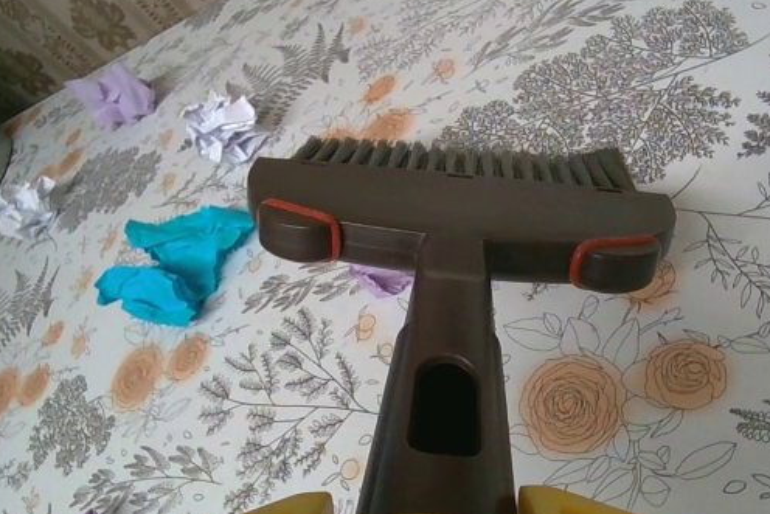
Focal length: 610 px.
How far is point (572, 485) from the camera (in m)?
0.210
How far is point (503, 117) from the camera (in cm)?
31.3
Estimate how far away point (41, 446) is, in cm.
37.2
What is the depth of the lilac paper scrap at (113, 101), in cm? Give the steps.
Physical span: about 4.8 cm
Edge pixels: (103, 73), (122, 122)
Span in pixels = sqrt((122 - 103)^2 + (122 - 73)^2) = 53 px
Distance = focal length * physical span / span in pixels = 610 * 4.8 / 53 = 55.2 cm
